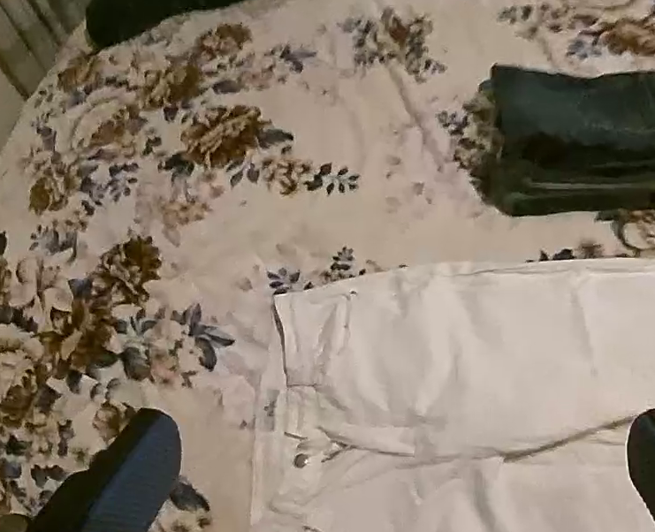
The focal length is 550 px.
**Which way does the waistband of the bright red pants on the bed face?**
The pants are white, not bright red, and their waistband faces the left side of the photo.

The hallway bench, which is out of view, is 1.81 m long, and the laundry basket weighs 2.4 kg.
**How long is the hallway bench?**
The hallway bench is 1.81 m long.

**Say the depth of the floral bedspread at pixel (187, 148). Reply in plain English.**
Depth: 90.7 cm.

**Measure the straight-line distance from the floral bedspread at pixel (187, 148) to the spot at (596, 87). Reply in plain English.**
About 66.9 cm apart.

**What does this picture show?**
White pants and a folded dark green cloth item lie on a floral bedspread, with dark gripper fingers at the bottom edge.

**Tell me the distance from the viewpoint to the spot at (96, 55). Reply in plain English.**
119.9 cm from the camera.

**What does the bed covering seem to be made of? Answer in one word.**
Fabric

**Tell me how far into the scene the spot at (287, 447) sits, measured from the camera. Reply in plain English.**
Roughly 61.1 cm from the viewpoint.

